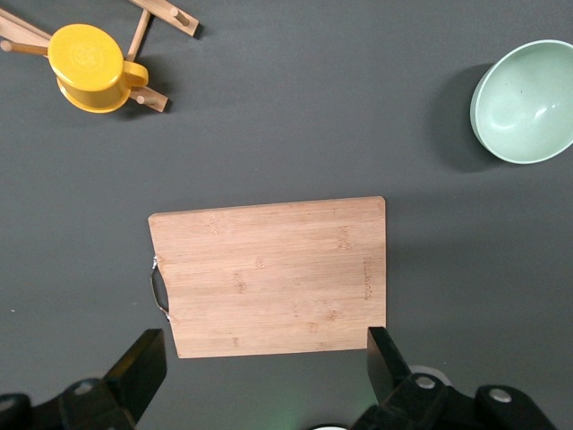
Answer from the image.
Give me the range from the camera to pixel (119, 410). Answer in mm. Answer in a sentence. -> The range from the camera to pixel (119, 410) is 87 millimetres.
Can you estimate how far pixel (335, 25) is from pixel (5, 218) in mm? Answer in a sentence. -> The 3D distance between pixel (5, 218) and pixel (335, 25) comes to 537 millimetres.
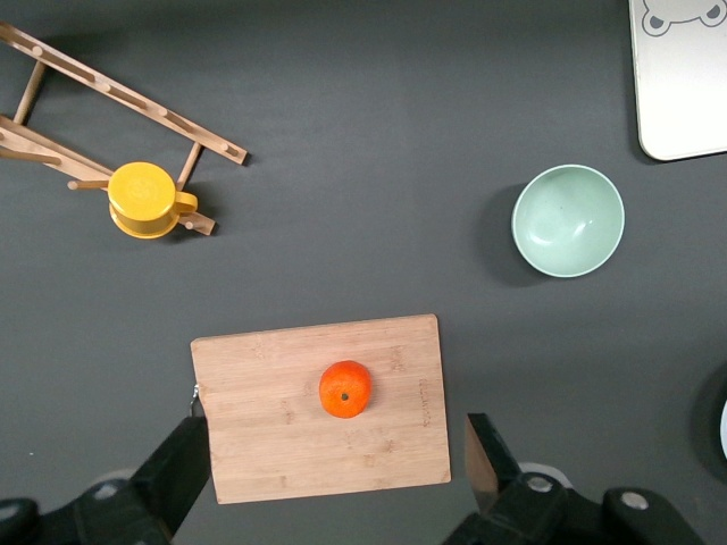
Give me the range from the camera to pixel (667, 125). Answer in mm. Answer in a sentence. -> The range from the camera to pixel (667, 125) is 561 millimetres.
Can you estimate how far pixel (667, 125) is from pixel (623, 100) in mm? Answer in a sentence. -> The 3D distance between pixel (623, 100) and pixel (667, 125) comes to 65 millimetres.
